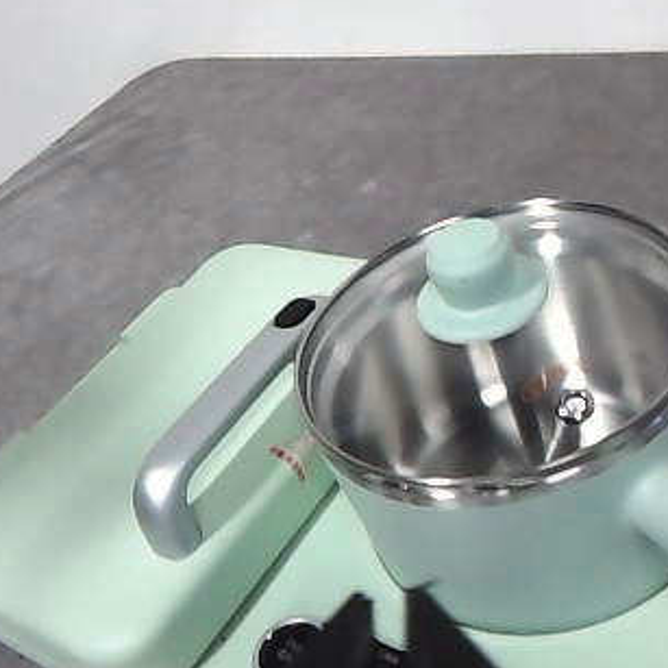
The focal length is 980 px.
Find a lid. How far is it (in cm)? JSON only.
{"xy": [497, 338], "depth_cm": 35.3}
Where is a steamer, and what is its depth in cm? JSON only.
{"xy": [542, 523], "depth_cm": 32.7}
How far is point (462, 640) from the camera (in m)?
0.106
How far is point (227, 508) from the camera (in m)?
0.419
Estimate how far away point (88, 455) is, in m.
0.474
